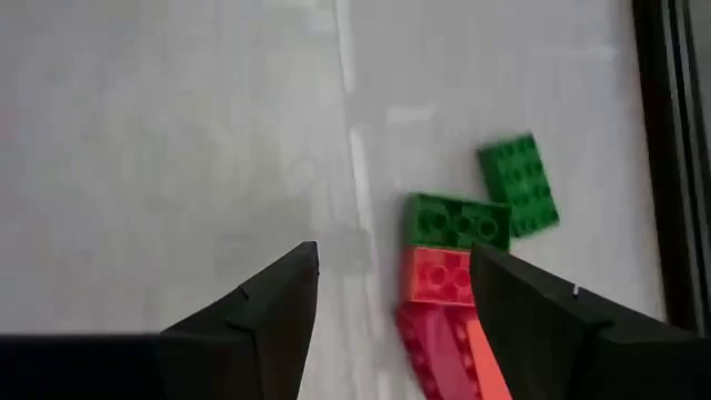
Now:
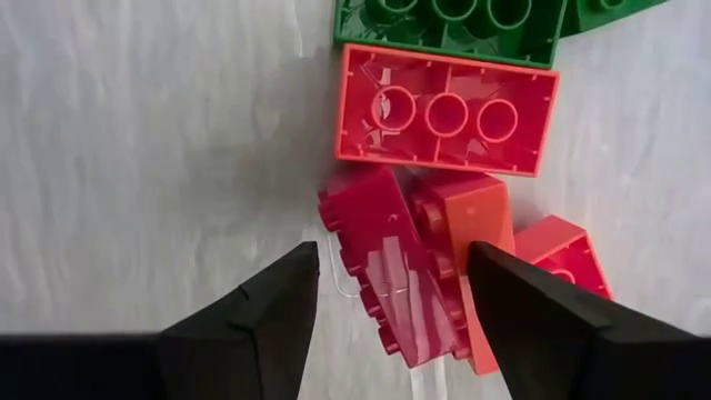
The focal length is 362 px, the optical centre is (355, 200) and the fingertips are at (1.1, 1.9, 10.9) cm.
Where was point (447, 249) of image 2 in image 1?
[469, 352]
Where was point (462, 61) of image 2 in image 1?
[466, 253]
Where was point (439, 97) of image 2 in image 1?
[458, 269]
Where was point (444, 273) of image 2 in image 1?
[468, 365]
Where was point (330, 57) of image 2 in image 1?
[399, 248]
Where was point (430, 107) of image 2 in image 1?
[454, 274]
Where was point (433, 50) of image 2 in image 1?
[453, 248]
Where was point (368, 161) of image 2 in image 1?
[427, 302]
